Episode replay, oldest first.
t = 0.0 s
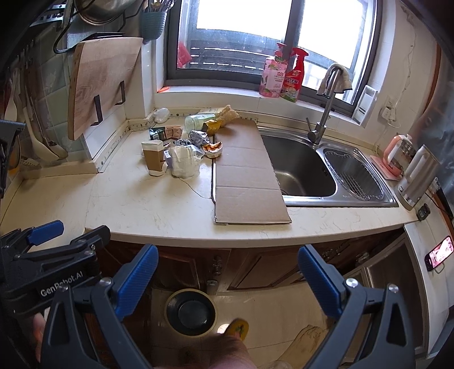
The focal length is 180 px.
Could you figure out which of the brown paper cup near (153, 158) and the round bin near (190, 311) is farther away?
the round bin
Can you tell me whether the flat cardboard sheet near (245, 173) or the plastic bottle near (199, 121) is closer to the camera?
the flat cardboard sheet
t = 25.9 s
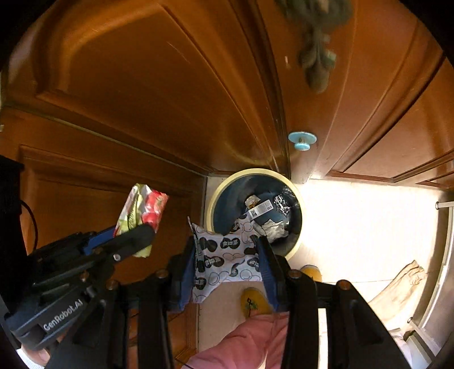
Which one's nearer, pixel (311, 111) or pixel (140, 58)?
pixel (140, 58)
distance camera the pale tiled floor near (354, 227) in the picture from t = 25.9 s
48.9 cm
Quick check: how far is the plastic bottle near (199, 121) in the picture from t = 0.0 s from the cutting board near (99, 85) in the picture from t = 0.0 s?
34.5 cm
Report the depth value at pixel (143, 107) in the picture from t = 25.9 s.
17.0 cm
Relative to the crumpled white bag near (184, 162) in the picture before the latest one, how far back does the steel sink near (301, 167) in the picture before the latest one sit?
33.5 cm
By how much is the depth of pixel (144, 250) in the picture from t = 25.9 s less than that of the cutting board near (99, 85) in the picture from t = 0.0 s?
14.6 cm
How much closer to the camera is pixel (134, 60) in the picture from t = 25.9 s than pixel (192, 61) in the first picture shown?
55.1 cm
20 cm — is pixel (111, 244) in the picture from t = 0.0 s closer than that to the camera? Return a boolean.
false
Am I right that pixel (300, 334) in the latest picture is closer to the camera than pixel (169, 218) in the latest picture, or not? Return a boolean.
true
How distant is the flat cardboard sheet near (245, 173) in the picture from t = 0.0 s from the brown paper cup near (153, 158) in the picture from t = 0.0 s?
24.0 cm
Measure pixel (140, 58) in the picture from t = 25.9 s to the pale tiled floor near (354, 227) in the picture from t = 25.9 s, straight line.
69.0 cm
